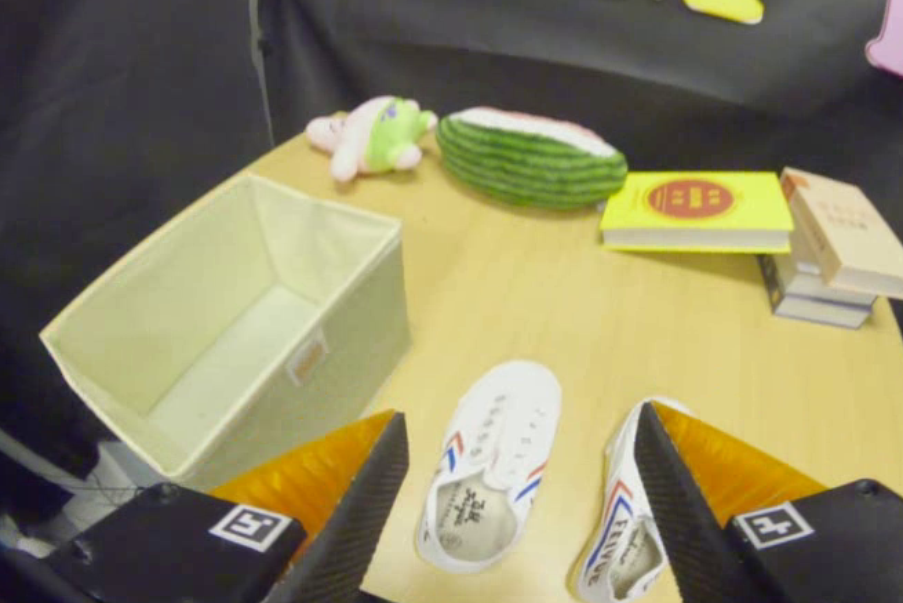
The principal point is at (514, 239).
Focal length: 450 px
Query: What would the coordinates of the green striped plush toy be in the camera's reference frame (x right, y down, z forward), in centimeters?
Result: 2.9, -12.1, 60.5
